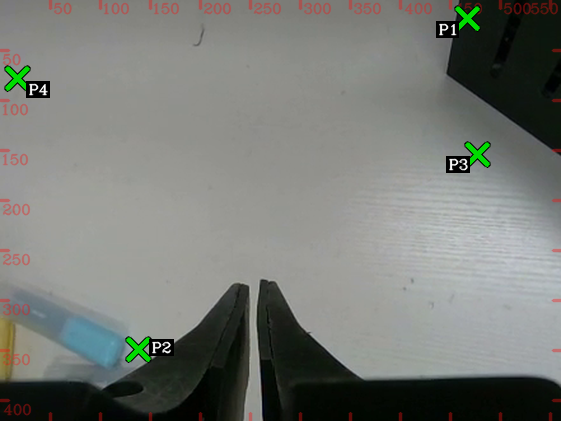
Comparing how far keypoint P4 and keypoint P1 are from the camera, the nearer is keypoint P1.
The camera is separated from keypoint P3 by 32.7 centimeters.
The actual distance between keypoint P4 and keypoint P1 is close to 36.2 centimeters.
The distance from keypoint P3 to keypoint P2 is 26.4 centimeters.
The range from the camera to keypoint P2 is 34.7 centimeters.
